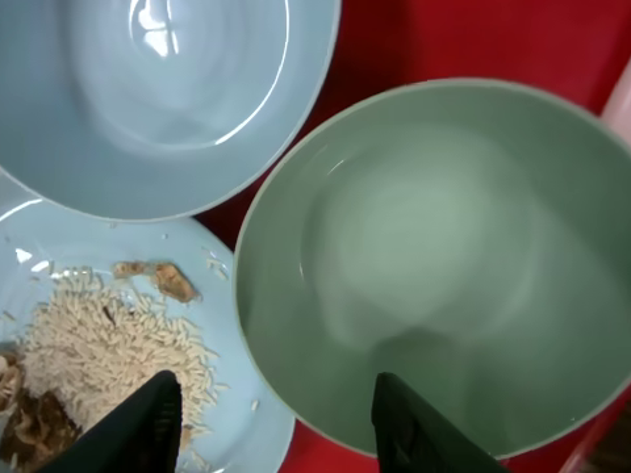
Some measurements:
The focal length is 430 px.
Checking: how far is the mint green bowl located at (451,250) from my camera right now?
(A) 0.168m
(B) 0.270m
(A) 0.168m
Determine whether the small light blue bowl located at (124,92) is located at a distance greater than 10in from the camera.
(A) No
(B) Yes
(A) No
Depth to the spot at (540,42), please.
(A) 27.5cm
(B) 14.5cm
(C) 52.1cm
(B) 14.5cm
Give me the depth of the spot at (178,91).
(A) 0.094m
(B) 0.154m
(B) 0.154m
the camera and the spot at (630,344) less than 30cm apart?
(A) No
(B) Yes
(B) Yes
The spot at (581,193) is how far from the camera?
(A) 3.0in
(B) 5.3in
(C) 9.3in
(B) 5.3in
